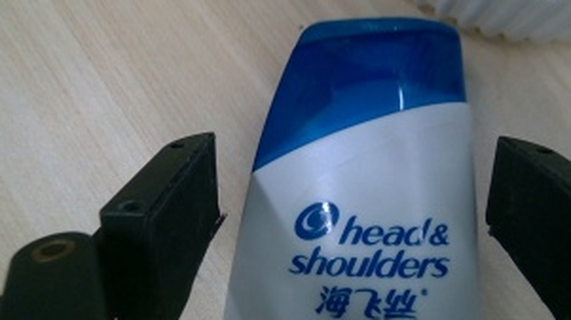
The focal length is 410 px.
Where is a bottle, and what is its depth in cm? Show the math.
Location: (367, 222)
Opposite edges: (249, 186), (473, 186)
Size in pixels = 473 - 249 = 224 px
Actual size ≈ 5.1 cm
Distance = focal length × actual size / size in pixels = 410 × 5.1 / 224 = 9.3 cm
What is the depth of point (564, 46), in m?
0.129
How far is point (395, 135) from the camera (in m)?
0.090
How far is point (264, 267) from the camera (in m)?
0.091
